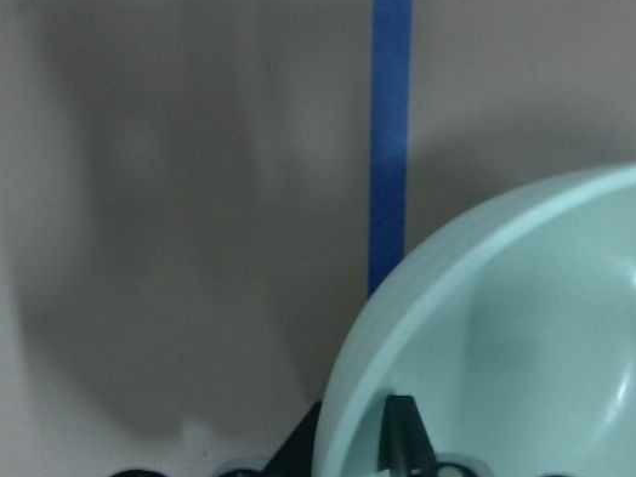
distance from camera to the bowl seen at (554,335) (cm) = 15.5
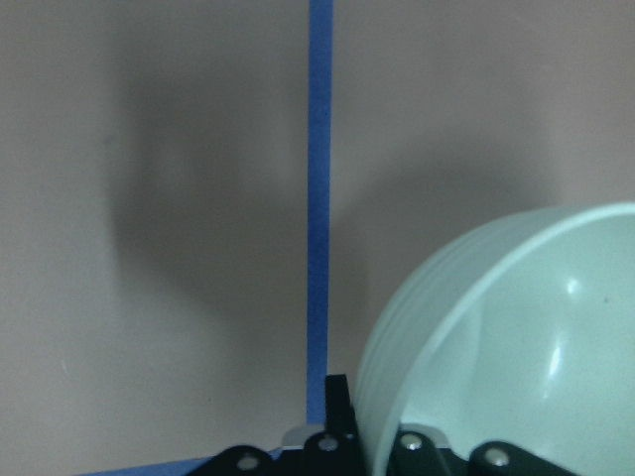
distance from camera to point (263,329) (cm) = 20.6
